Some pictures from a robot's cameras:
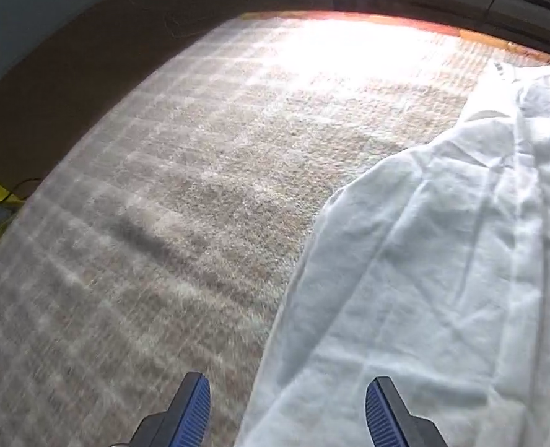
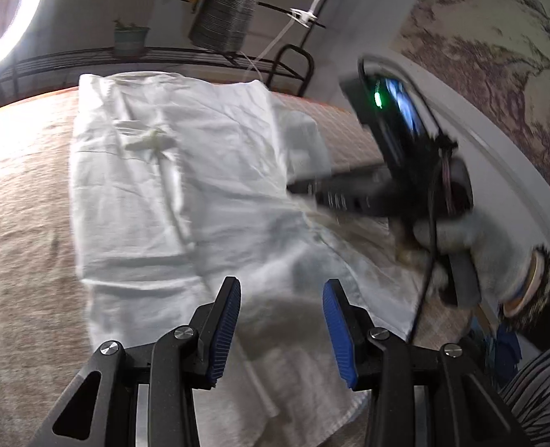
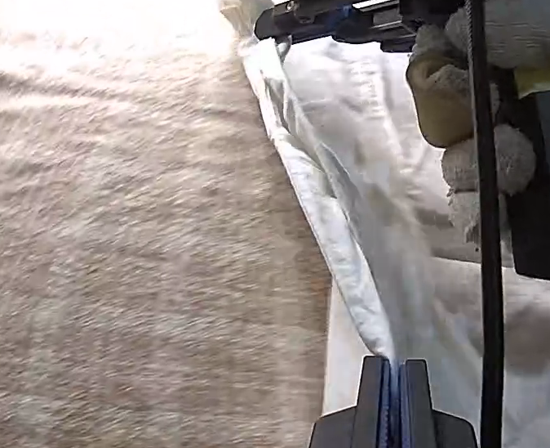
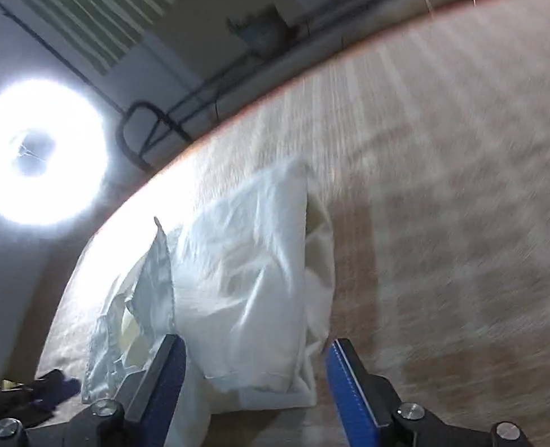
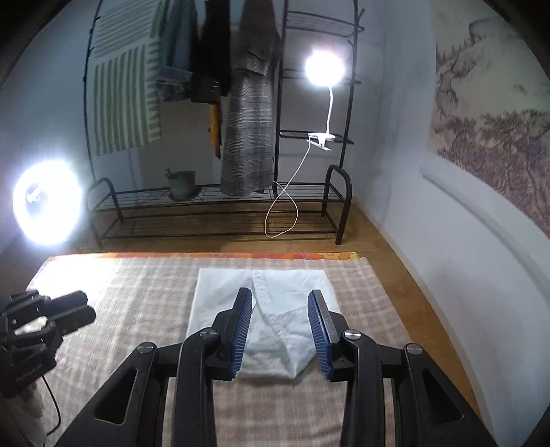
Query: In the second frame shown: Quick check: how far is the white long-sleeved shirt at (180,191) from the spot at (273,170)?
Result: about 5.5 in
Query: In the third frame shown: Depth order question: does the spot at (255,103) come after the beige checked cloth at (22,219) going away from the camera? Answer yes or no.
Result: yes
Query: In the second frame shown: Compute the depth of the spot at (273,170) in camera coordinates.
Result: about 13.1 in
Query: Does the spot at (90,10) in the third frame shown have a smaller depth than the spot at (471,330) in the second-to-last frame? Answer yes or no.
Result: no
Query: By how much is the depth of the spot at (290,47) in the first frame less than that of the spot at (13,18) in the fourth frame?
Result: 17.3 in
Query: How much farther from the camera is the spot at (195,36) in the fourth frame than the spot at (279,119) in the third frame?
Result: 39.7 in
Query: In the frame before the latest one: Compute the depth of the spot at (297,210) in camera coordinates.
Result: about 8.5 in
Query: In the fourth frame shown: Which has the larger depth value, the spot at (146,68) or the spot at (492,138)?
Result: the spot at (146,68)
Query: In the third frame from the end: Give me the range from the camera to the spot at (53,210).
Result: about 8.5 in
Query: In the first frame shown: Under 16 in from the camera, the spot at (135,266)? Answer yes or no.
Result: yes
